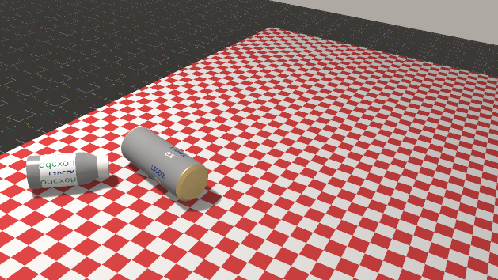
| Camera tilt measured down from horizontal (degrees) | 30 |
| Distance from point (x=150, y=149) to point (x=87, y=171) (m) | 0.083 |
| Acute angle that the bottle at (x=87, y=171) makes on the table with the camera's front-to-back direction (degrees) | 73 |
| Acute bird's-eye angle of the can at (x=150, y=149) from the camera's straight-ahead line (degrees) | 48 |
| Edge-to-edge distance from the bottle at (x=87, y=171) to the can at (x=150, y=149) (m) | 0.024 |
